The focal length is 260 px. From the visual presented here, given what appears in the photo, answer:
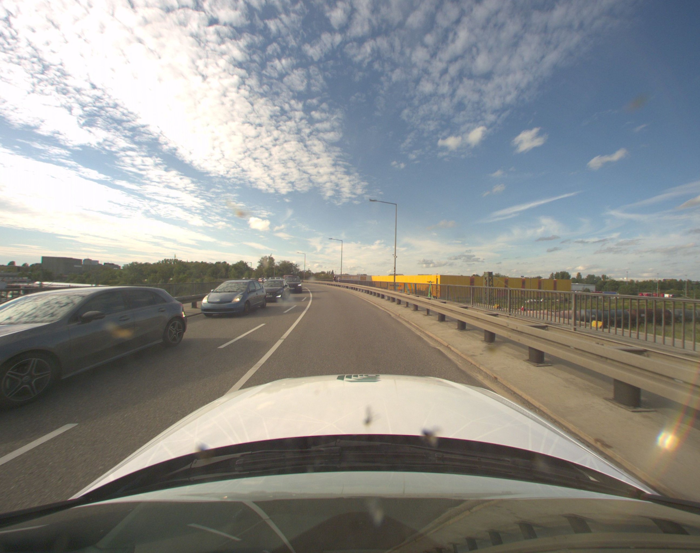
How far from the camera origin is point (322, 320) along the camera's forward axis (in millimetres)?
9180

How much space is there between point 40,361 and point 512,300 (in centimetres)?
1087

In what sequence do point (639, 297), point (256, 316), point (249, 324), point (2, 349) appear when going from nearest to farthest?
1. point (2, 349)
2. point (639, 297)
3. point (249, 324)
4. point (256, 316)

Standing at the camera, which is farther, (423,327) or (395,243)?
(395,243)

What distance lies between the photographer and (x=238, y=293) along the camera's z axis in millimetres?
10963

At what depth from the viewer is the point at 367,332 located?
7.13 m

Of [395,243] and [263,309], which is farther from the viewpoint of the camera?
[395,243]

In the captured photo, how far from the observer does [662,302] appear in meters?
4.77

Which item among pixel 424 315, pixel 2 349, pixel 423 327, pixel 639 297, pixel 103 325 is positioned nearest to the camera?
pixel 2 349

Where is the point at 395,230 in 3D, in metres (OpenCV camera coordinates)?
(3.88, -4.19, 25.16)

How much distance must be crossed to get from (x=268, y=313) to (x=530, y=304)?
9788mm

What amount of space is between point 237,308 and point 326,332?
5.13 meters

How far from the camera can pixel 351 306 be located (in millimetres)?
13308

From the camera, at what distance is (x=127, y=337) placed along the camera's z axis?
4.74 meters

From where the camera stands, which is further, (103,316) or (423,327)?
(423,327)

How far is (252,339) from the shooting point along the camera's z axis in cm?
662

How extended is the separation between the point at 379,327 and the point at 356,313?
10.8 feet

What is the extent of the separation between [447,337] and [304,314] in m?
6.45

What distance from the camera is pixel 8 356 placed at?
315 cm

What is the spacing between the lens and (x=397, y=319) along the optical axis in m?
9.21

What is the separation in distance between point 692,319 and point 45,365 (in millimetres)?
9813

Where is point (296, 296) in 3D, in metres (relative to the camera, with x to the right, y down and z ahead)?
(-4.62, 1.72, 20.84)

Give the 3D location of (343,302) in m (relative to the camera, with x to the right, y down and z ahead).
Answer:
(-0.72, 1.65, 16.22)
